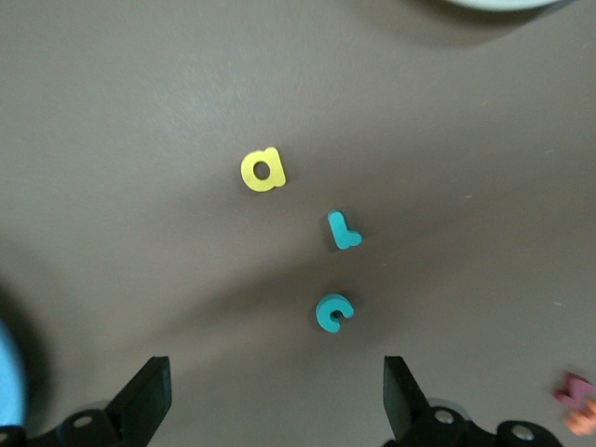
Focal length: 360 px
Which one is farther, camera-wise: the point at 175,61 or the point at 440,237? the point at 440,237
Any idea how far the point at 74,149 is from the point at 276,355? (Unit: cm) 18.7 cm
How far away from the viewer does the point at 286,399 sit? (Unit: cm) 26.6 cm
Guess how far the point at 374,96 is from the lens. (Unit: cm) 22.5 cm
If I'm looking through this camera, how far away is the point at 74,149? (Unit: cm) 21.6 cm
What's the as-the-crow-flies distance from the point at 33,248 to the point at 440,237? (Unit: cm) 26.7 cm
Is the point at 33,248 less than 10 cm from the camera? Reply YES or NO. NO
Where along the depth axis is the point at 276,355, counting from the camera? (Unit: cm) 25.8 cm
